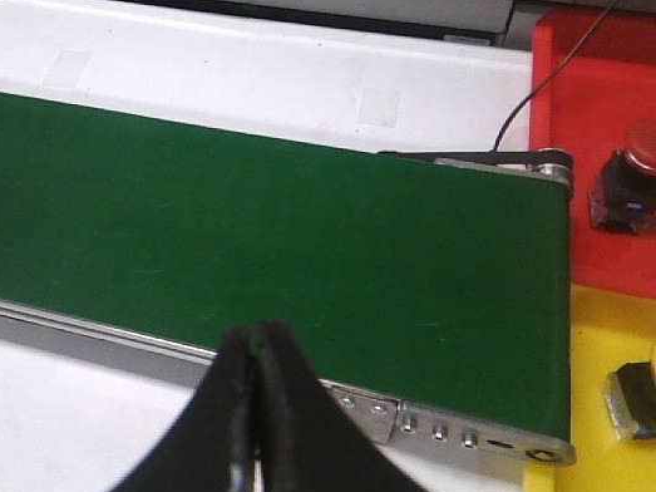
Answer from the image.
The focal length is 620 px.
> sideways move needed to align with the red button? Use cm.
That's 22.5 centimetres to the right.
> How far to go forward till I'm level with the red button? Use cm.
26.3 centimetres from the fingertips.
